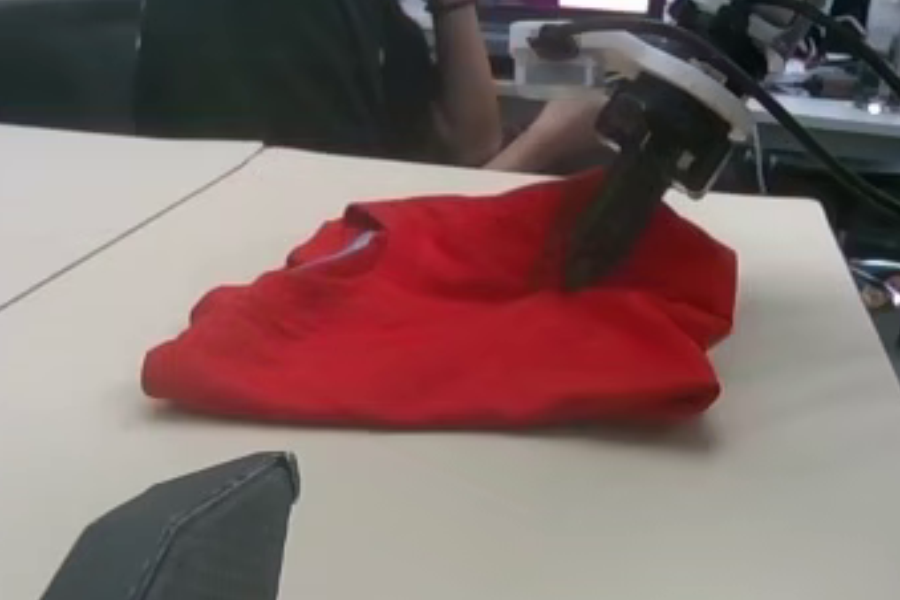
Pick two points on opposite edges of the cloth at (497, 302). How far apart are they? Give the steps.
Actual span ≈ 23.8 cm
Endpoints: (191, 317), (733, 292)
Span in pixels = √((733 - 191)² + (317 - 292)²) = 543 px
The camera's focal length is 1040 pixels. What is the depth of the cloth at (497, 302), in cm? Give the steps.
Distance = focal length × actual span / span in pixels = 1040 × 23.8 / 543 = 45.6 cm
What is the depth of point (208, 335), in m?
0.401
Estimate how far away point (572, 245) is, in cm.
47.7
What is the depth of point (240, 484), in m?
0.087
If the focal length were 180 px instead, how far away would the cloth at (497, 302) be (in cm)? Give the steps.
Distance = focal length × actual span / span in pixels = 180 × 23.8 / 543 = 7.9 cm
